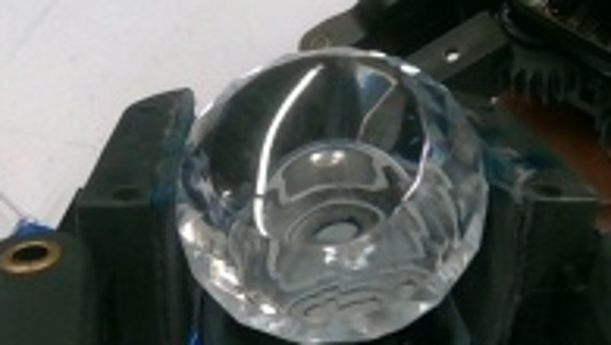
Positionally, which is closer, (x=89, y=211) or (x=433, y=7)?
(x=89, y=211)

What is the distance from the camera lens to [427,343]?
100mm

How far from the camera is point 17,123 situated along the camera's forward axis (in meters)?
0.305

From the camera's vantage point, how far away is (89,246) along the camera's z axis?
8.0 cm

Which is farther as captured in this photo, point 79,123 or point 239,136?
point 79,123

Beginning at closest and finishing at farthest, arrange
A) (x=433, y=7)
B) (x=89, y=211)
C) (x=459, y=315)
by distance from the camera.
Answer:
(x=89, y=211), (x=459, y=315), (x=433, y=7)

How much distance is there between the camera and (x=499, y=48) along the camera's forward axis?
144mm

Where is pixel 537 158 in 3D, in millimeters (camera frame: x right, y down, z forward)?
(30, -2, 90)

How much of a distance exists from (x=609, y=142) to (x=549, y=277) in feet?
0.223

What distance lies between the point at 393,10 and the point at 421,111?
7.1 cm

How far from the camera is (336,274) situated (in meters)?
0.082

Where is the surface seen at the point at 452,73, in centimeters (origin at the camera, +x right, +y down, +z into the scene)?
(3.0, -2.1, 14.4)

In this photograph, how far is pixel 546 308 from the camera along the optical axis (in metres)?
0.086

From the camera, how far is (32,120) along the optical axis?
306 mm

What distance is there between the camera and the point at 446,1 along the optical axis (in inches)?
6.15

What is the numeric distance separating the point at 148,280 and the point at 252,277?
12 millimetres

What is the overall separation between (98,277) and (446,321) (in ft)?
0.165

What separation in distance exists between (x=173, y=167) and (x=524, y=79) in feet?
0.291

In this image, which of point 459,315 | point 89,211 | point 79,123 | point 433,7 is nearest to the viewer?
point 89,211

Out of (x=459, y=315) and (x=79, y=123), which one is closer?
(x=459, y=315)

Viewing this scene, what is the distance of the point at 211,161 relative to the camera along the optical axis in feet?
0.289

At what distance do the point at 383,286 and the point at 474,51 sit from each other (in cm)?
8.0

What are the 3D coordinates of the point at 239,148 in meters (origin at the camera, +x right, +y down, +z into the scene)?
(-0.009, -0.003, 0.088)
